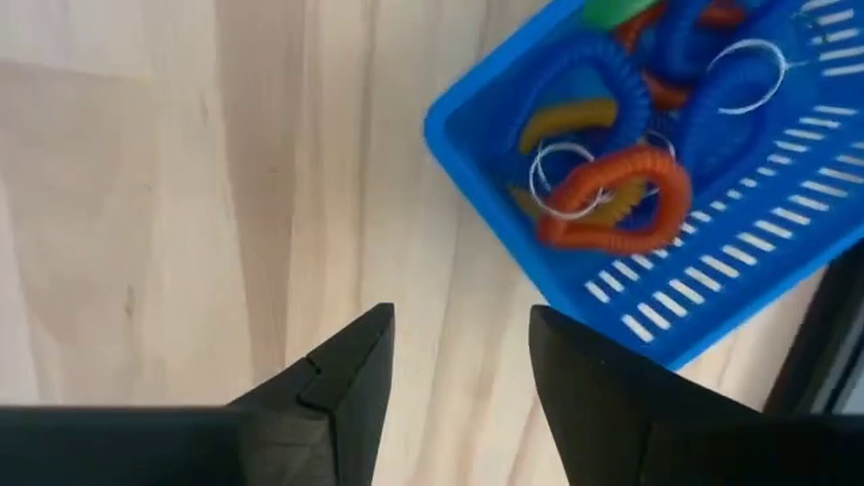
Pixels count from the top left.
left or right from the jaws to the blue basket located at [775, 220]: right
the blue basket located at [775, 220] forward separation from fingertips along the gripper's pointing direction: 0.049 m
